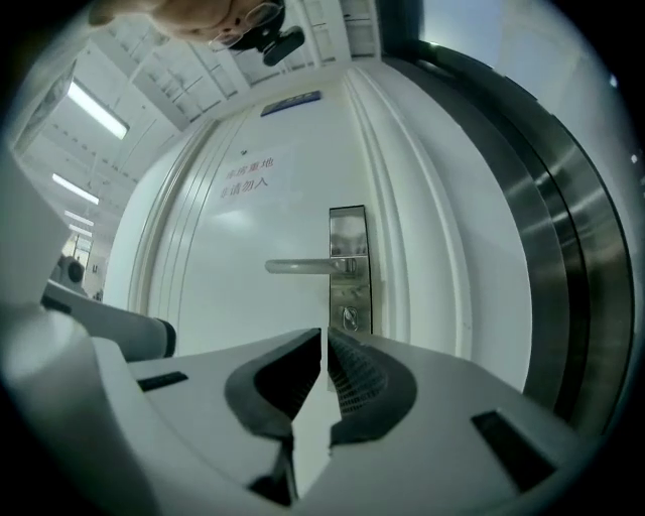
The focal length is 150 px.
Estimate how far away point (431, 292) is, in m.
0.179
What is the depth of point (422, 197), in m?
0.216
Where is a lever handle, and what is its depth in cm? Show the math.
Location: (326, 266)
Edge pixels: (265, 266), (355, 266)
Apparent size = 355 - 265 = 90 px
True size ≈ 13.2 cm
Distance = focal length × true size / apparent size = 150 × 13.2 / 90 = 22.0 cm
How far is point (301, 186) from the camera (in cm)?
34.0
